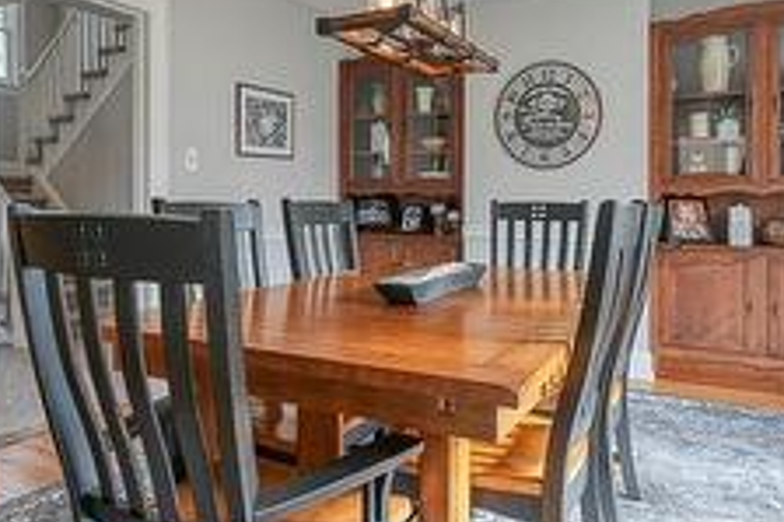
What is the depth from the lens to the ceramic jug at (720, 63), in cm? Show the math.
Opposite edges: (720, 33), (720, 93)
True size across the view ~ 34.4 cm
Size in pixels = 93 - 33 = 60 px
Focal length ~ 700 px
Depth = focal length * true size / size in pixels = 700 * 34.4 / 60 = 401.3 cm
